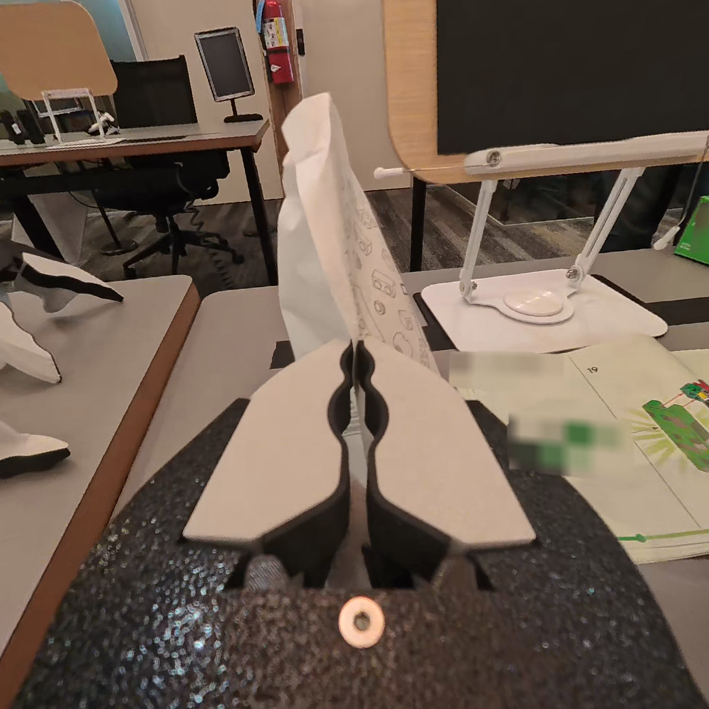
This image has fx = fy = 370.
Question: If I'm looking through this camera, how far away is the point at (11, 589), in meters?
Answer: I'd estimate 0.181 meters.

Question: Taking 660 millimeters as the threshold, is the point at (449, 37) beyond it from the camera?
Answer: No.

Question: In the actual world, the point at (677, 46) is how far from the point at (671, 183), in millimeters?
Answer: The distance is about 1134 millimeters.

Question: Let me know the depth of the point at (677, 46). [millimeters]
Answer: 295 millimeters from the camera.

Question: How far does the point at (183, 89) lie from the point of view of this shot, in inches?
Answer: It's 80.6 inches away.

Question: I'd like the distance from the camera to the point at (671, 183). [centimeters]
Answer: It's about 113.3 centimeters away.

